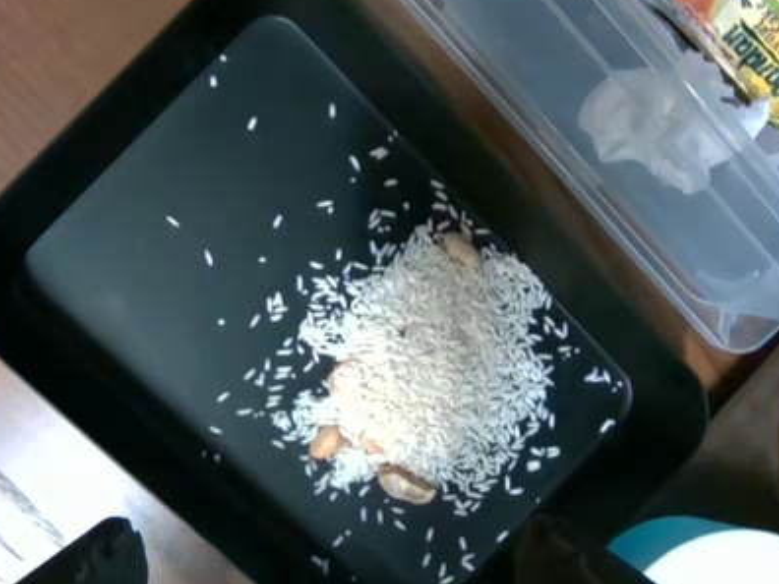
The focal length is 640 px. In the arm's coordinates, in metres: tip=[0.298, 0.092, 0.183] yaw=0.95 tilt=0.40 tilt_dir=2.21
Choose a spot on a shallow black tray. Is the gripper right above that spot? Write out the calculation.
Shallow black tray: at (20, 295)
Going straight down, the gripper lands at: (266, 369)
Gap right in the image: about -0.105 m
Gap up in the image: about 0.032 m
Image right, in the arm's axes = (cos(yaw), sin(yaw)) = (cos(0.95), sin(0.95)) = (0.582, 0.813)
Image up, in the arm's axes = (-sin(yaw), cos(yaw)) = (-0.813, 0.582)
Move = gap right * image right + gap up * image up = -0.105 * (0.582, 0.813) + 0.032 * (-0.813, 0.582) = (-0.087, -0.067) m
New position = tip + move = (0.298, 0.092) + (-0.087, -0.067) = (0.211, 0.025) m
Distance to move = sqrt((-0.087)^2 + (-0.067)^2) = 0.110 m
Lined up (within 0.02 m)? 0.110 >= 0.02, so no
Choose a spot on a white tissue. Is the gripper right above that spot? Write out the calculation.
White tissue: at (646, 126)
Going straight down, the gripper lands at: (266, 369)
Gap right in the image: about 0.137 m
Gap up in the image: about 0.099 m
Image right, in the arm's axes = (cos(yaw), sin(yaw)) = (cos(0.95), sin(0.95)) = (0.582, 0.813)
Image up, in the arm's axes = (-sin(yaw), cos(yaw)) = (-0.813, 0.582)
Move = gap right * image right + gap up * image up = 0.137 * (0.582, 0.813) + 0.099 * (-0.813, 0.582) = (-0.001, 0.169) m
New position = tip + move = (0.298, 0.092) + (-0.001, 0.169) = (0.297, 0.261) m
Distance to move = sqrt((-0.001)^2 + 0.169^2) = 0.169 m
Lined up (within 0.02 m)? 0.169 >= 0.02, so no
